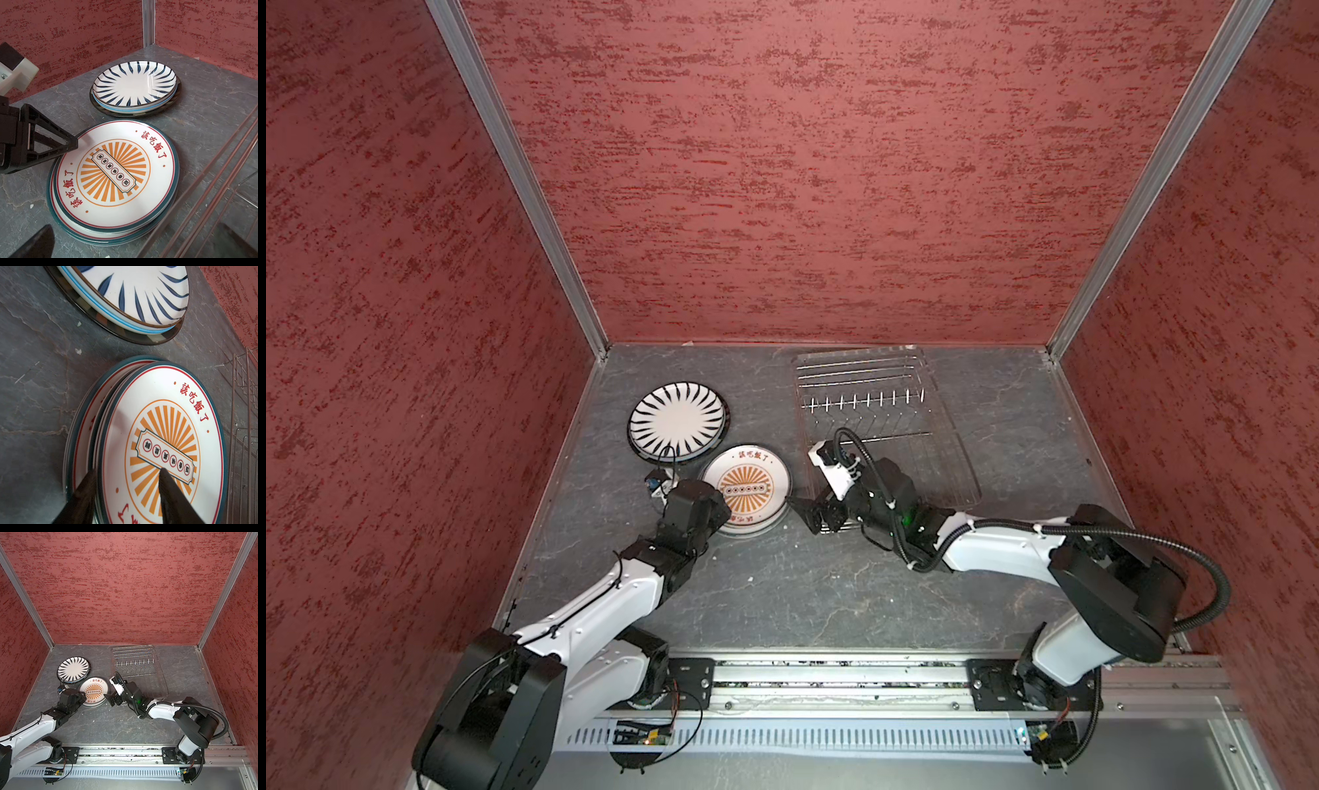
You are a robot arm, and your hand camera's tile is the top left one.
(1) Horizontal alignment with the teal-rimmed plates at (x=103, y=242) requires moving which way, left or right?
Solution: left
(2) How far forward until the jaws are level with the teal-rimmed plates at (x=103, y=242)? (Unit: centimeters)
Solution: 6
